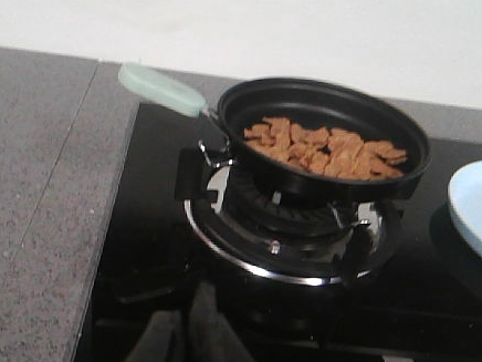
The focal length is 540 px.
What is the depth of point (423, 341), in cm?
37.4
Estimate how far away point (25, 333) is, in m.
0.347
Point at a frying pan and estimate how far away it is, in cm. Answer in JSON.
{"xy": [315, 103], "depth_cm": 48.5}
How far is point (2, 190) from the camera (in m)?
0.455
